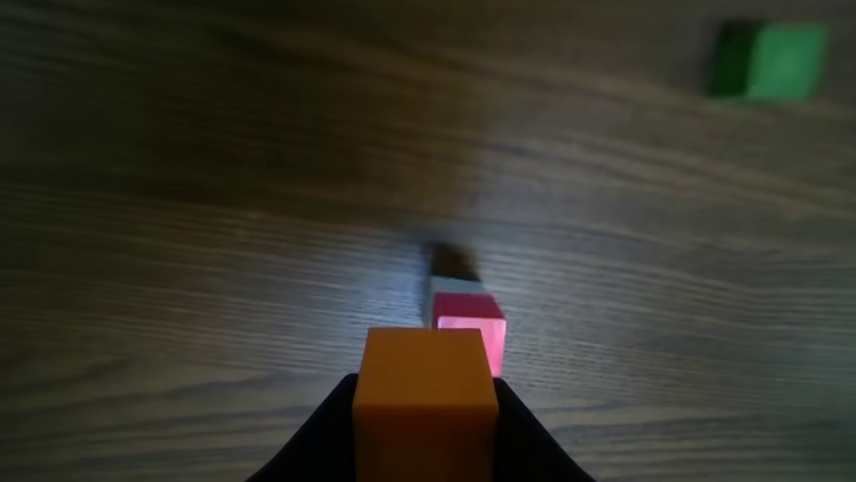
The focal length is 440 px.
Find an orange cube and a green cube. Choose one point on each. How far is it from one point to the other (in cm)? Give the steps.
Orange cube: pixel (425, 407), depth ≈ 7.6 cm
Green cube: pixel (768, 66), depth ≈ 17.4 cm
Gap in the image plane ≈ 17.3 cm
Depth gap = 17.4 - 7.6 = 9.8 cm
Distance = √(gap in the image plane² + depth gap²) = √(17.3² + 9.8²) = 19.9 cm
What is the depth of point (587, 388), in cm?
23.0
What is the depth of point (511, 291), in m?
0.22
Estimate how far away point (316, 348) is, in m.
0.22
